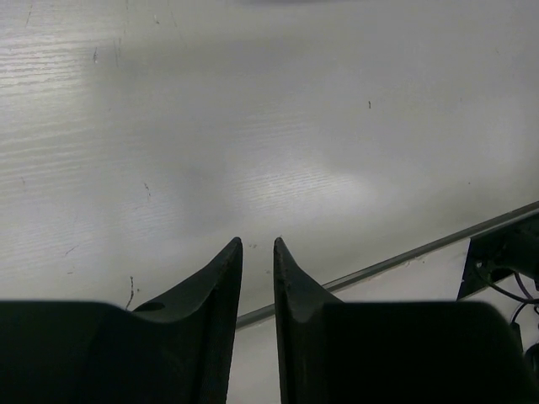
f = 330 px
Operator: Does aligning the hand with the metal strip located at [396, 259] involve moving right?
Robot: yes
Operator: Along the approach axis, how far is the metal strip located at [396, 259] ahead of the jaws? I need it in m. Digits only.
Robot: 0.145
